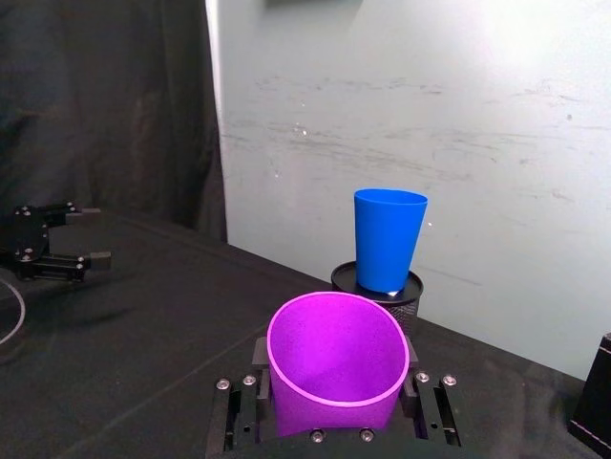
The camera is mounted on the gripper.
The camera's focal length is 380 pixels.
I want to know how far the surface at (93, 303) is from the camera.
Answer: 466 mm
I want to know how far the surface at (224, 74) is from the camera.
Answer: 992 mm
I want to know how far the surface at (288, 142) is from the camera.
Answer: 904 mm
